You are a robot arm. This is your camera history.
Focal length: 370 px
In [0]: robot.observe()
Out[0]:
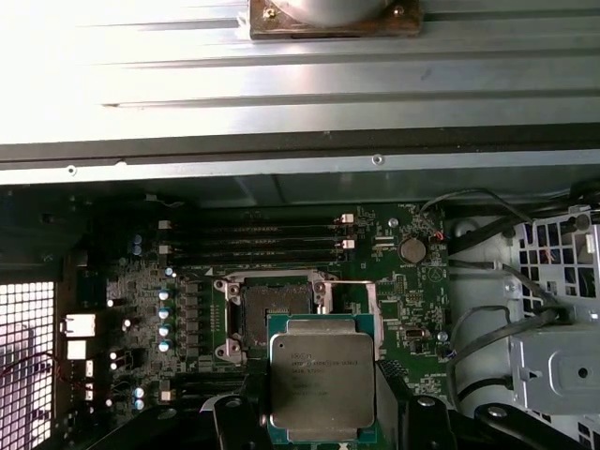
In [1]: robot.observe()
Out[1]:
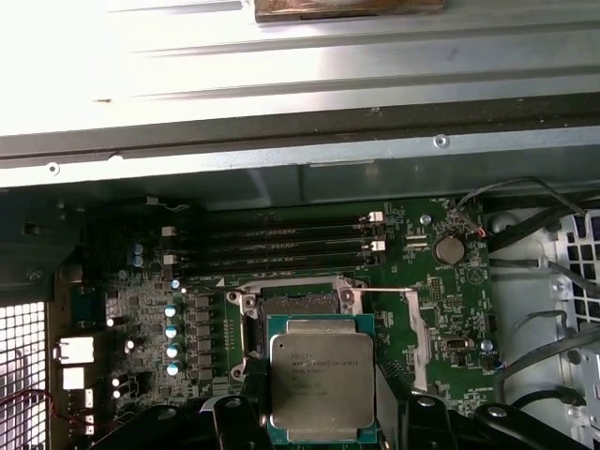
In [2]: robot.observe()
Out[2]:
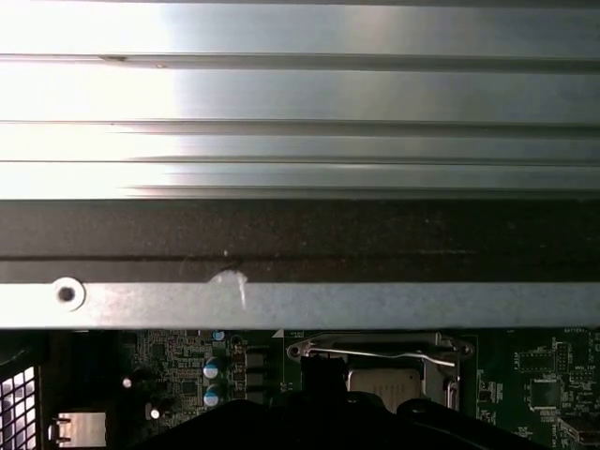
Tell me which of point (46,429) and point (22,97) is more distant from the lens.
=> point (22,97)
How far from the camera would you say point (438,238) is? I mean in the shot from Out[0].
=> 0.303 m
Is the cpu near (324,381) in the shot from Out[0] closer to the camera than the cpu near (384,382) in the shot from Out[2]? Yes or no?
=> yes
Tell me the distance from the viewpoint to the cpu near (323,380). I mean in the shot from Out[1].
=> 0.149 m
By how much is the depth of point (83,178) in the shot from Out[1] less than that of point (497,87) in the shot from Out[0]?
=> 0.200 m
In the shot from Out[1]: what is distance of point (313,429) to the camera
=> 0.149 m
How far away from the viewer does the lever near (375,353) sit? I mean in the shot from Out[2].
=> 0.199 m
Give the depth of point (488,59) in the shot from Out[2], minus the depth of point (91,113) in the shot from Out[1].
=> -0.079 m
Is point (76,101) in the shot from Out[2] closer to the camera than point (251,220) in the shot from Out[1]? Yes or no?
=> yes
